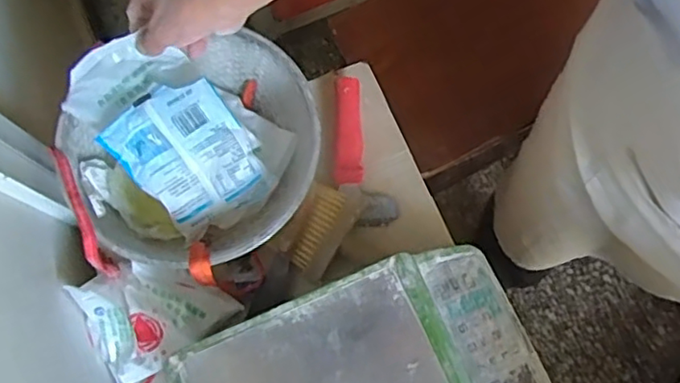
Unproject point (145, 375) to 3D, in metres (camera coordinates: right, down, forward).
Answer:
(-0.192, 0.181, 0.595)

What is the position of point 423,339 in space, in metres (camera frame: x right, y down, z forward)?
(0.072, 0.127, 0.523)

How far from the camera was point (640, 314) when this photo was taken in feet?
4.06

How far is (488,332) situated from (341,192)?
0.21 metres

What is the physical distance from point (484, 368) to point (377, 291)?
125 mm

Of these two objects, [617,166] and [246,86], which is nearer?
[617,166]

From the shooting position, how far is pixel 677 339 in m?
1.22

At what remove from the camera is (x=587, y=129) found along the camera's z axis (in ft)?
1.81

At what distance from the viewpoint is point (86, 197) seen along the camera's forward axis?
57.4 cm

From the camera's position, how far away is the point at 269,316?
1.729ft

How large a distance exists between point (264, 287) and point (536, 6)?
568mm

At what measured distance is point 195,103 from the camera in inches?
22.45

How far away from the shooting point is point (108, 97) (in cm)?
58.2

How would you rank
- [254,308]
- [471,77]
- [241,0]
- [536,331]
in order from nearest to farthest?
[241,0] → [254,308] → [471,77] → [536,331]

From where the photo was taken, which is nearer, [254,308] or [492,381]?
[492,381]

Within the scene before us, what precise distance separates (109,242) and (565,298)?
0.98 metres

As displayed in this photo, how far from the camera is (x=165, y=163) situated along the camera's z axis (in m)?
0.59

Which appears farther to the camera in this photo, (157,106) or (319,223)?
(319,223)

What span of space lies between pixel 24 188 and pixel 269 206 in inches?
9.25

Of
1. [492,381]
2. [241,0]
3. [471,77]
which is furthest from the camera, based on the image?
[471,77]

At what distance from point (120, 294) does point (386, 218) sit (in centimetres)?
28.5

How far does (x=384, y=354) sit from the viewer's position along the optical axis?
0.52m

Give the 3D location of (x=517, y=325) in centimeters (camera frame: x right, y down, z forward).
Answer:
(17.4, 13.2, 60.0)
